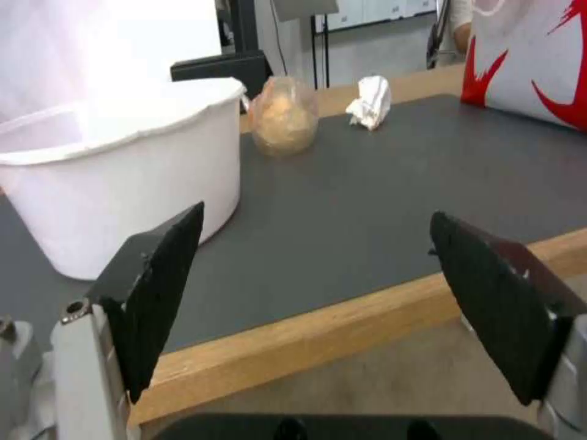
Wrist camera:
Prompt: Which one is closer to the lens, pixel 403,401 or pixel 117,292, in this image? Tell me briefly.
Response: Looks like pixel 117,292.

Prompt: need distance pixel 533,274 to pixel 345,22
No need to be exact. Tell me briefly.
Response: Just about 321 cm.

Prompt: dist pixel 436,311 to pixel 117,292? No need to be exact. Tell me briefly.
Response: roughly 19 cm

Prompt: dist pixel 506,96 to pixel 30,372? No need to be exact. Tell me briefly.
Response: 55 cm or so.

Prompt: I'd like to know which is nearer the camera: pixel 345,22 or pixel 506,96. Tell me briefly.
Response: Looks like pixel 506,96.

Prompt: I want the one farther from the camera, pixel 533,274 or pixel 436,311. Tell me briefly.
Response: My answer is pixel 436,311.

